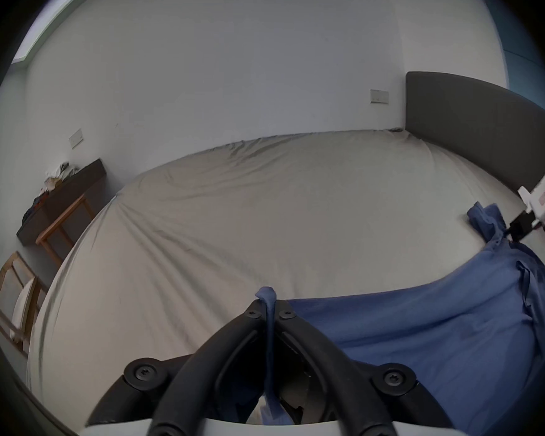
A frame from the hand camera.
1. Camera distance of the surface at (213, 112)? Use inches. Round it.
35 inches.
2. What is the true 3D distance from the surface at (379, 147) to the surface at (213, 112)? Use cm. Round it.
91 centimetres.
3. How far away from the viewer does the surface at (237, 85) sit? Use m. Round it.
0.82 metres.
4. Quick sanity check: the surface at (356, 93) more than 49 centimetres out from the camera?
Yep.
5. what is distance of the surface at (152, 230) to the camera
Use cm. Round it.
41 centimetres.
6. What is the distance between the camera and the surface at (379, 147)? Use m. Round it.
0.71 metres.
